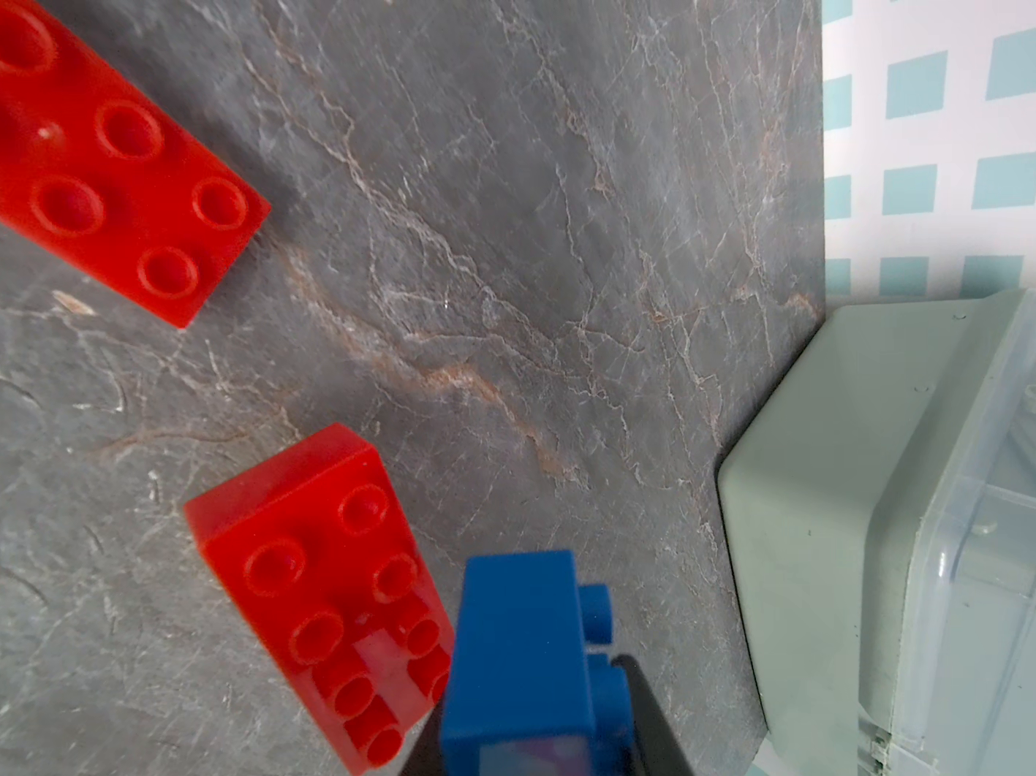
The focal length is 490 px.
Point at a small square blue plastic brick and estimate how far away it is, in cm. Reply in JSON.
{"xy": [536, 720], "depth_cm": 6.4}
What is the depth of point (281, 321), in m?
0.130
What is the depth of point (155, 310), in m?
0.097
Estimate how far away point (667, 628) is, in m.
0.315
